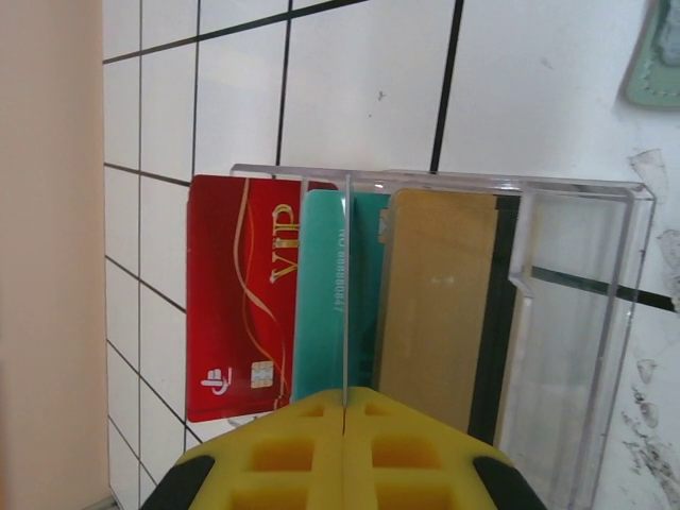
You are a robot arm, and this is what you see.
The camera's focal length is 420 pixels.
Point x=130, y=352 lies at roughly 43.1 cm from the camera.
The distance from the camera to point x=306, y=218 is 13.0 cm.
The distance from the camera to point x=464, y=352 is 13.0 cm.
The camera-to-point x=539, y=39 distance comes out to 13.4 cm.
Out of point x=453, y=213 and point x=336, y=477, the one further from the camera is point x=453, y=213.
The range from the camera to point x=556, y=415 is 13.9 cm.
